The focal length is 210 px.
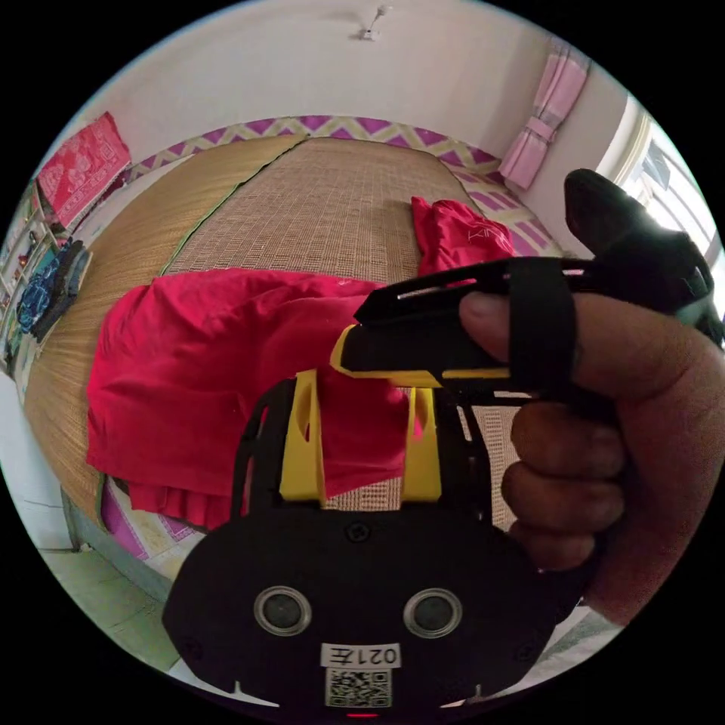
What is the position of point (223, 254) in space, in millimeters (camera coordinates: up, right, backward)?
(230, -292, -333)

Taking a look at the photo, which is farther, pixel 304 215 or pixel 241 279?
pixel 304 215

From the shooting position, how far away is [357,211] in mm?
446

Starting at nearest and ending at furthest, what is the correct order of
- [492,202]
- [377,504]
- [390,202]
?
[377,504] → [390,202] → [492,202]

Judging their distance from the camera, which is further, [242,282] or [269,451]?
[242,282]

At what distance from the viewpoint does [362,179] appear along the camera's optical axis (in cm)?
53.9

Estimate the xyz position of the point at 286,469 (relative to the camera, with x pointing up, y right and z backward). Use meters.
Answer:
(-0.036, -0.029, -0.068)

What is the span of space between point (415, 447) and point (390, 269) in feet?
1.222

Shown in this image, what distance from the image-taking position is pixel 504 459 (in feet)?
0.912

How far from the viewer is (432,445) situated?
0.253ft

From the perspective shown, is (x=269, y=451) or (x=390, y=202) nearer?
(x=269, y=451)

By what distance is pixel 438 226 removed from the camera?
39.6cm

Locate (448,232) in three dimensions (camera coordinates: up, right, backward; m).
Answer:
(0.304, 0.182, -0.400)

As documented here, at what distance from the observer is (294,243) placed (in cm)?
36.9

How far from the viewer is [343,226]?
1.354 feet

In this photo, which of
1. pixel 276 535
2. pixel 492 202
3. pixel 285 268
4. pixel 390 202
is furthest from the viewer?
pixel 492 202

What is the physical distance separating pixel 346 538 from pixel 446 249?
0.467 m

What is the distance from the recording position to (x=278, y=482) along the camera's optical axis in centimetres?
6.4

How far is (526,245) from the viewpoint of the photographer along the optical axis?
58.2cm

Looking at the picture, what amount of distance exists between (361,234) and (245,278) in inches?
10.30

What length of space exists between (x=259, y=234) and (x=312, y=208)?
0.155 meters

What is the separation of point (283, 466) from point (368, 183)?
0.787m

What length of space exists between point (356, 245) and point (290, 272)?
15.9cm
